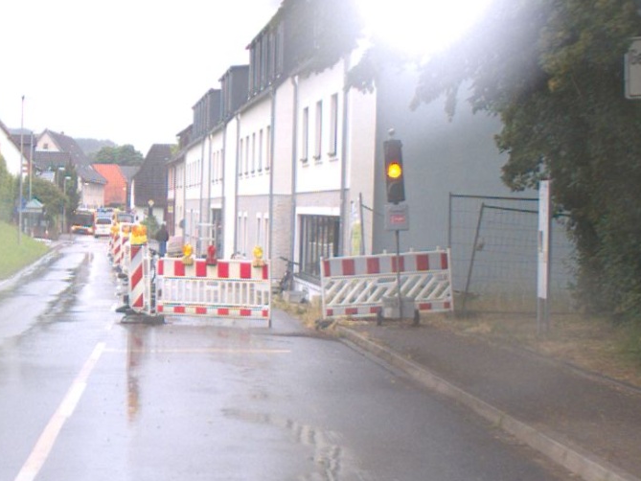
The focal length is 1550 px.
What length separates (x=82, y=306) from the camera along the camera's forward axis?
26.4 meters

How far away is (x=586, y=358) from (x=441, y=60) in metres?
8.51

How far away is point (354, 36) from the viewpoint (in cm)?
2702

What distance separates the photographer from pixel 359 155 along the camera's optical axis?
3337cm

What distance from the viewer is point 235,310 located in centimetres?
2618

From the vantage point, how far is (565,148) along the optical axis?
1766cm

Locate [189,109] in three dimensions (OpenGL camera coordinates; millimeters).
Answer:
(-2289, 2163, -26802)

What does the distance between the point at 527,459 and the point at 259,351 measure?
15355 millimetres

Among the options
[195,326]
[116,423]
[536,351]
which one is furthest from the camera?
[116,423]

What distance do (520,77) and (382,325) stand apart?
5.63 m

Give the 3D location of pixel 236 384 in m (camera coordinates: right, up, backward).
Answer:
(-1.43, -2.31, -25.97)

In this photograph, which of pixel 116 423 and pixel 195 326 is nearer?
pixel 195 326

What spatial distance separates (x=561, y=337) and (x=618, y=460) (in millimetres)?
9691

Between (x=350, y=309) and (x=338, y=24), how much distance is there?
435 cm

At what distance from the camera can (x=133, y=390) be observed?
26767 mm

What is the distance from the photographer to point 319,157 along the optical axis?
38.4m

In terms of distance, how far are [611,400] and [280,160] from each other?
3506 cm

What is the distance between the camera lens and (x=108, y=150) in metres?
26.7

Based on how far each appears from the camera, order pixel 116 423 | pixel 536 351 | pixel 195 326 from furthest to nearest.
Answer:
1. pixel 116 423
2. pixel 195 326
3. pixel 536 351

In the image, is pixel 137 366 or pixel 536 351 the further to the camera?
pixel 137 366

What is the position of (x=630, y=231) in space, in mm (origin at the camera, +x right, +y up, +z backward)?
(3445, 102, -17751)

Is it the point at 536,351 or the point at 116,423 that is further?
the point at 116,423

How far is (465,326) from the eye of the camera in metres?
22.4
